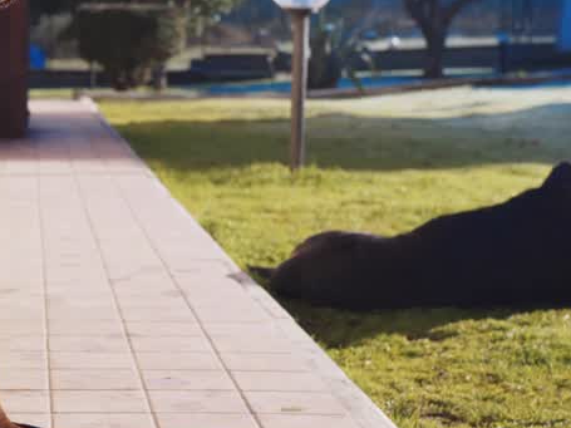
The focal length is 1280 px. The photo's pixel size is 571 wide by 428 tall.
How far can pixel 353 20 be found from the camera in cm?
4949

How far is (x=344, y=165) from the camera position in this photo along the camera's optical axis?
12104mm

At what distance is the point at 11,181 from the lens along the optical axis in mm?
8996

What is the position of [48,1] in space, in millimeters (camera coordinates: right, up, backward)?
(-6675, 6011, -35514)

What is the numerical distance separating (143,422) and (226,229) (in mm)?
4677

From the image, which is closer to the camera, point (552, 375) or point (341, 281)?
point (552, 375)

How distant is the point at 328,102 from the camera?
22.4 m

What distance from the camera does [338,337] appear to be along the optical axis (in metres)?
5.30

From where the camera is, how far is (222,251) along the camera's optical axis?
6368mm

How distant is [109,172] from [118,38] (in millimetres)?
16075

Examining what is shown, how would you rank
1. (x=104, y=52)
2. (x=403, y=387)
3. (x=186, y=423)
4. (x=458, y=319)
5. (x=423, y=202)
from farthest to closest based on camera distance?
(x=104, y=52) > (x=423, y=202) > (x=458, y=319) > (x=403, y=387) > (x=186, y=423)

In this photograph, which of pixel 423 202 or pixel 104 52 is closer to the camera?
pixel 423 202

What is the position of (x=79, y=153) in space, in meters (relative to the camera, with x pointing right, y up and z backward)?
(-1.78, 0.52, -11.01)

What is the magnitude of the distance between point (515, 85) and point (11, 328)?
2367 centimetres

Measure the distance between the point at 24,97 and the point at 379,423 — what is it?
31.9 feet

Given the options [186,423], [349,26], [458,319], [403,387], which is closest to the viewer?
[186,423]

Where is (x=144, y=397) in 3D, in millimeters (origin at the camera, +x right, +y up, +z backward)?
(-401, -523, -3658)

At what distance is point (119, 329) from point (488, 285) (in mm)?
1969

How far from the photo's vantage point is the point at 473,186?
34.6 ft

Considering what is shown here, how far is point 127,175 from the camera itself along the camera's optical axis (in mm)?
9484

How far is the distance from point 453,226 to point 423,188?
4.39 m

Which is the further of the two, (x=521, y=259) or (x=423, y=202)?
(x=423, y=202)

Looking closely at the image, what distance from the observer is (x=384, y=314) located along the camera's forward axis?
18.9 ft
